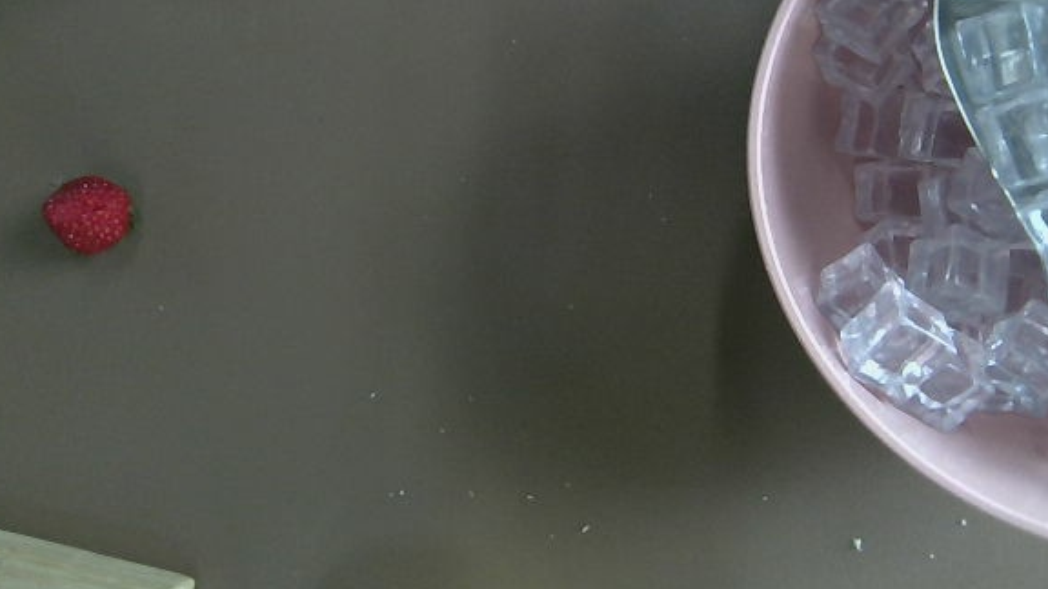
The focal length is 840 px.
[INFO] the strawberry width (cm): 3.2
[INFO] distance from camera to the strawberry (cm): 34.0
